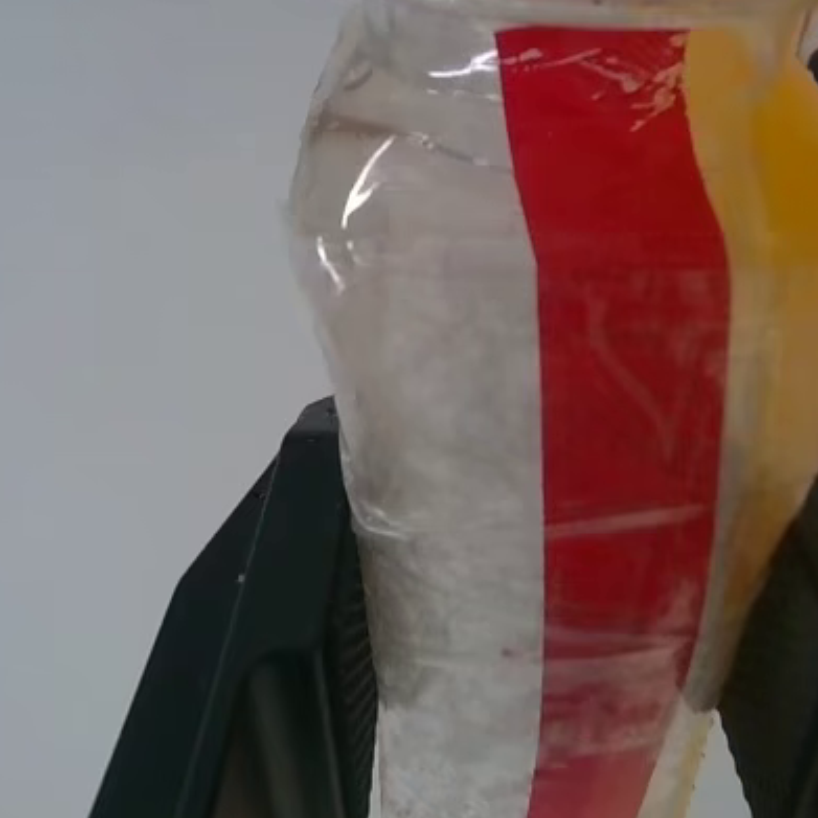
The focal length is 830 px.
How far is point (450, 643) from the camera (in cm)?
7.1
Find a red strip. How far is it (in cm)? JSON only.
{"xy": [657, 438], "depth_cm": 6.0}
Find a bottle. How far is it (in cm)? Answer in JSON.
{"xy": [588, 498], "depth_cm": 6.2}
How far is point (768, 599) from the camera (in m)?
0.069
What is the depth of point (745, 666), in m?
0.074
